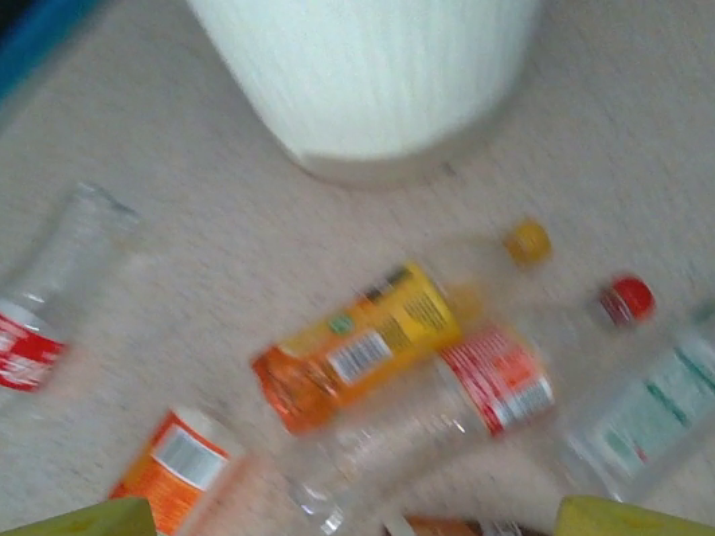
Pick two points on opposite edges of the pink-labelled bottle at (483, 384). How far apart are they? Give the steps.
Physical size ~ 24.2 cm
Opposite edges: (290, 492), (651, 292)
Size in pixels = sqrt((651 - 290)**2 + (492 - 292)**2) = 413 px
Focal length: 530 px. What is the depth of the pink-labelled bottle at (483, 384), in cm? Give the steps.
Distance = focal length * physical size / size in pixels = 530 * 24.2 / 413 = 31.1 cm
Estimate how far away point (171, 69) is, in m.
0.502
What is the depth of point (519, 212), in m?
0.385
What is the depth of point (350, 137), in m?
0.353
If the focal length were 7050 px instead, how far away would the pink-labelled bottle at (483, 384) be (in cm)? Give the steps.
Distance = focal length * physical size / size in pixels = 7050 * 24.2 / 413 = 413.1 cm
